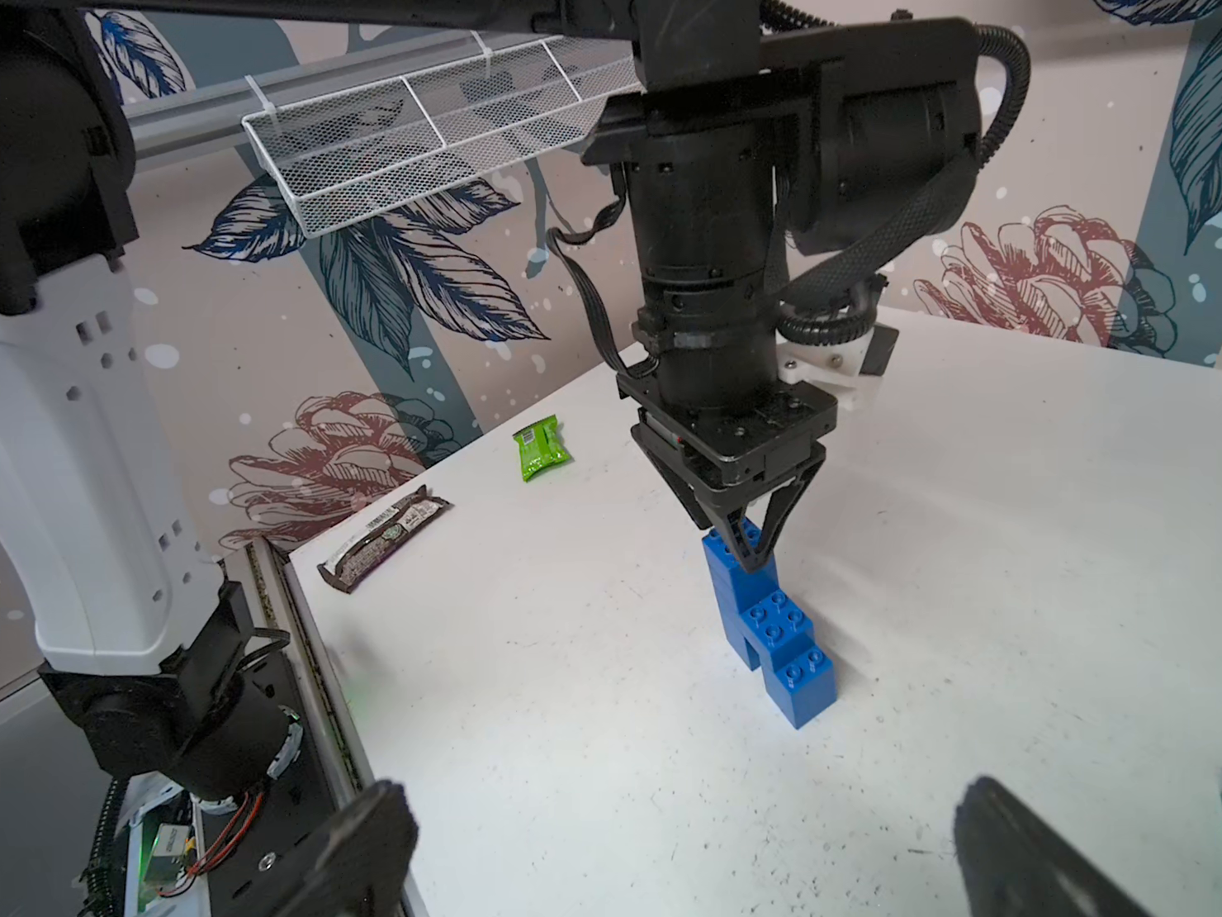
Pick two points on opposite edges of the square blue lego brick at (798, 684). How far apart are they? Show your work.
True size ≈ 4.0 cm
Opposite edges: (775, 703), (830, 661)
Size in pixels = √((830 − 775)² + (703 − 661)²) = 69 px
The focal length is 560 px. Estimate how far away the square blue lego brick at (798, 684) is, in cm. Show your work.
Distance from the camera = focal length × true size / size in pixels = 560 × 4.0 / 69 = 32.5 cm
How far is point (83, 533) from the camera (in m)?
0.252
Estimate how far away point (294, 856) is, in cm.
7.5
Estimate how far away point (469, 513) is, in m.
0.580
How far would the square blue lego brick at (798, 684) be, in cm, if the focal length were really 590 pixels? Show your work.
Distance from the camera = focal length × true size / size in pixels = 590 × 4.0 / 69 = 34.2 cm
